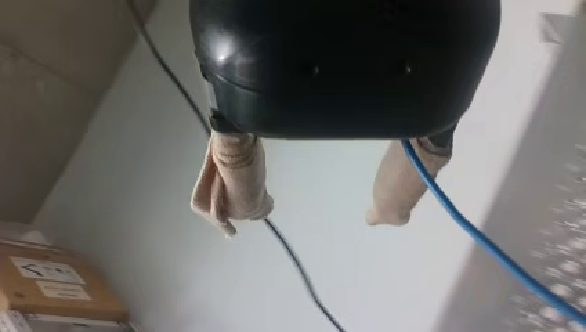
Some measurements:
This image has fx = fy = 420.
please estimate depth for the surface at (24, 163)
about 1.98 metres
closer one? the surface at (560, 212) / the surface at (127, 269)
the surface at (560, 212)
How far is the surface at (441, 248) from where the picture was taken?
about 1.08 metres
What's the camera's distance to the surface at (307, 278)?
about 1.24 metres
Camera distance of the surface at (96, 54)?
about 2.12 metres
